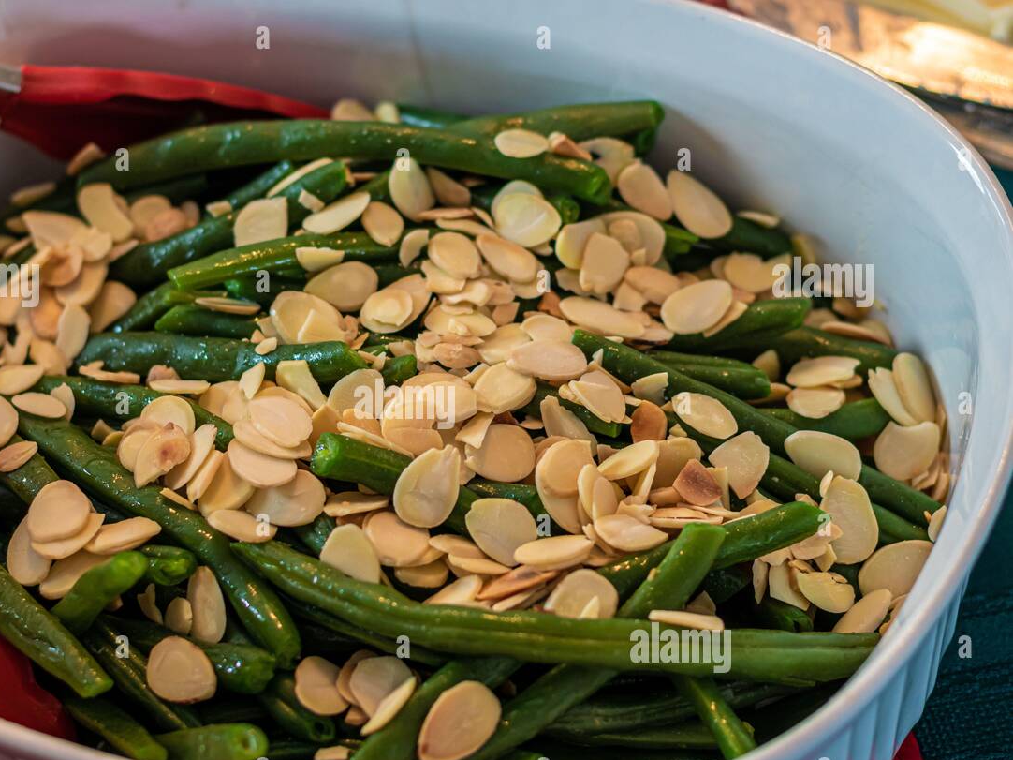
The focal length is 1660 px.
At what distance from the camera does the sliced almond seen at <458, 724> appear in millimetres? Answer in JSON.
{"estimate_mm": 314}
The green bean seen at <550, 631> — how long is it in millimetres? Answer in JSON.
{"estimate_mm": 121}
Between the green bean seen at <550, 631> and the sliced almond seen at <458, 724>, what's the distance in millimetres? Answer in JSON.
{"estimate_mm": 25}
I'm about to grab the green bean seen at <550, 631>. How wide is it in millimetres? Answer in JSON.
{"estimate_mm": 8}
